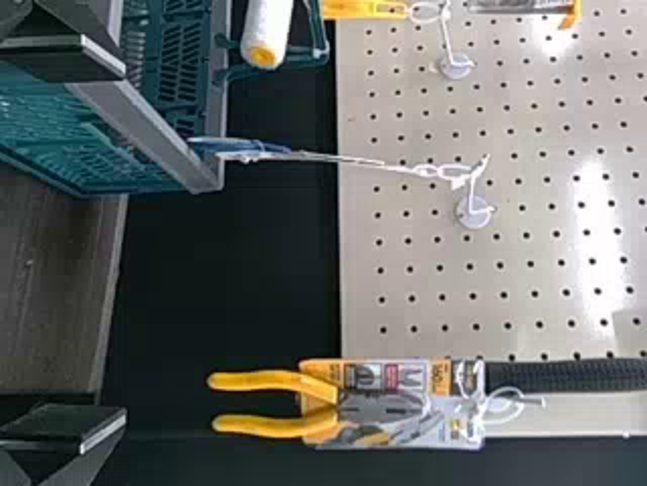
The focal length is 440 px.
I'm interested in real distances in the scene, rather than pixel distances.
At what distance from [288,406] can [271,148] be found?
24.6 cm

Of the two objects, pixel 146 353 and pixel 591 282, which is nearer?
pixel 591 282

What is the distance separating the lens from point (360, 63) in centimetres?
50.6

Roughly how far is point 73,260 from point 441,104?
420 millimetres

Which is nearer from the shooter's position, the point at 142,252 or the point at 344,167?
the point at 344,167

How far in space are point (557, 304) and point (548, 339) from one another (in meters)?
0.03

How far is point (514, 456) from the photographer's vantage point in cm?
38.9

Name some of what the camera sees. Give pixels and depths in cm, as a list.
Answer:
- table (35, 272): 40.5 cm

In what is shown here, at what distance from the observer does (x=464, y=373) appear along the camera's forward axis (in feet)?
0.97

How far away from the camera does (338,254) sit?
1.531 feet

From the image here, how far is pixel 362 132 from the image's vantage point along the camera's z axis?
481 millimetres

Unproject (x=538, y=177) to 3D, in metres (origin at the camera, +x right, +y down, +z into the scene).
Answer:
(0.220, -0.067, 0.440)

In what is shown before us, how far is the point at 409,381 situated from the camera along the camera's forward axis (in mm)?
293

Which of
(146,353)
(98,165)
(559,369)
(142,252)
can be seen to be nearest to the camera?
(559,369)

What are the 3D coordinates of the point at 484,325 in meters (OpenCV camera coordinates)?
(0.151, 0.077, 0.407)

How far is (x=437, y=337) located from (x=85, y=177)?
370 mm

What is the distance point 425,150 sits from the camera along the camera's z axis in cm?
46.5

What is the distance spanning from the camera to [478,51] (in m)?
0.49
